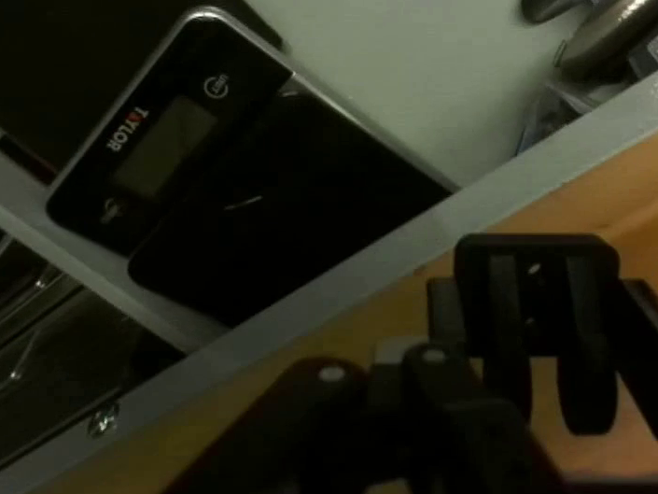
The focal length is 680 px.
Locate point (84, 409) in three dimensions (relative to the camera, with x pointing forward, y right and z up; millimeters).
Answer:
(436, -145, -97)

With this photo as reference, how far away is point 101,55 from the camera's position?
327 millimetres

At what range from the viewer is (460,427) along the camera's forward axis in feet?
0.315

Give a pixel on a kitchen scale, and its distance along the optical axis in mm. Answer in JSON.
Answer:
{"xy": [255, 160], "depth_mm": 352}

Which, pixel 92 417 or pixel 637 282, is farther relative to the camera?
pixel 92 417

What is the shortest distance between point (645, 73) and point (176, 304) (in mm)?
282

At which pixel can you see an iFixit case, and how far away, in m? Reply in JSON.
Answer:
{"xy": [21, 9], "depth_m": 0.315}

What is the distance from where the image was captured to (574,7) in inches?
12.48

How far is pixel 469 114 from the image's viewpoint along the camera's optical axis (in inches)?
14.19

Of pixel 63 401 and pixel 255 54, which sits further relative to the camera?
pixel 63 401

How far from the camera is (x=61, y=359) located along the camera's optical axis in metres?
0.531

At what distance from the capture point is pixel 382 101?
14.16 inches

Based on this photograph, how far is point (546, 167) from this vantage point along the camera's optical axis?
0.262 meters

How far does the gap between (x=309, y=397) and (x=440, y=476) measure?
25mm

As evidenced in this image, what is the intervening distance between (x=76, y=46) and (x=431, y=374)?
26.9 centimetres

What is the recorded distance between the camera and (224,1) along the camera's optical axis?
315 millimetres

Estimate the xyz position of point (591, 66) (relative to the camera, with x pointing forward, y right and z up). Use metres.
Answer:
(0.299, 0.120, 0.082)

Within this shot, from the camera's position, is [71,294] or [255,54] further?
[71,294]

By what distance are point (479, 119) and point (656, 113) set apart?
131mm
